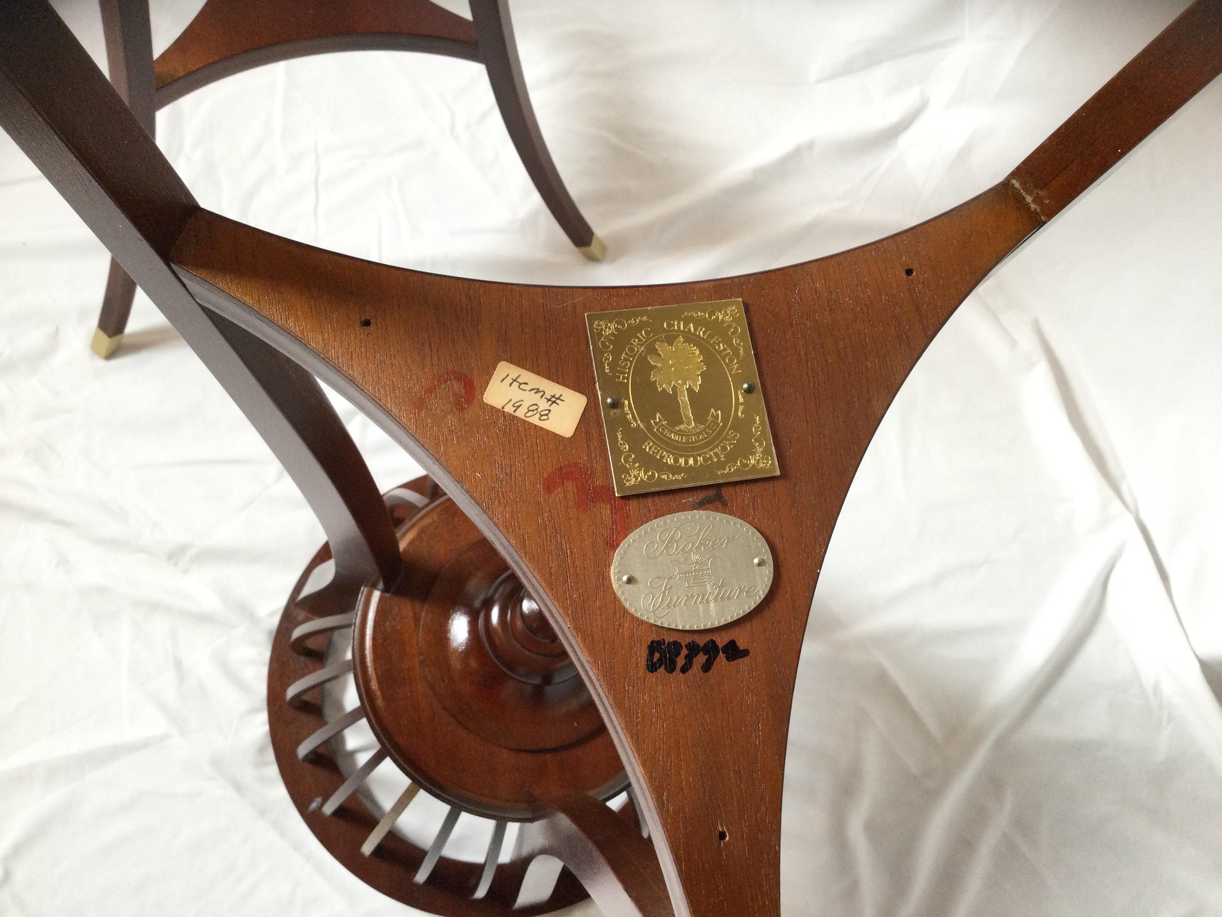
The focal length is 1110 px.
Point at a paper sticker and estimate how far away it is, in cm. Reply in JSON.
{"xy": [534, 399], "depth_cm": 36.4}
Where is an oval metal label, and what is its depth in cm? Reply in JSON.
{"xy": [692, 570], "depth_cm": 35.4}
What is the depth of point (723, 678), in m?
0.344
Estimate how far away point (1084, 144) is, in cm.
40.4
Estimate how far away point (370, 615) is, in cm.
54.6
